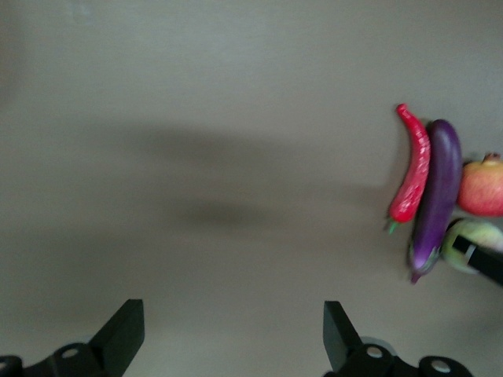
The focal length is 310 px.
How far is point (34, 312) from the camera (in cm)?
39.4
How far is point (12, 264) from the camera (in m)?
0.370
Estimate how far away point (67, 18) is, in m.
0.303
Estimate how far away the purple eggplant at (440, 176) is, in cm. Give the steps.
Physical size ≈ 21.5 cm
Endpoints: (427, 273), (448, 123)
Size in pixels = √((448 − 427)² + (273 − 123)²) = 151 px
Depth = focal length × physical size ÷ size in pixels = 310 × 21.5 ÷ 151 = 44.1 cm
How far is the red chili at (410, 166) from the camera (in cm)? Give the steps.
Physical size ≈ 14.2 cm
Endpoints: (406, 222), (414, 115)
Size in pixels = √((414 − 406)² + (222 − 115)²) = 107 px
Depth = focal length × physical size ÷ size in pixels = 310 × 14.2 ÷ 107 = 41.1 cm
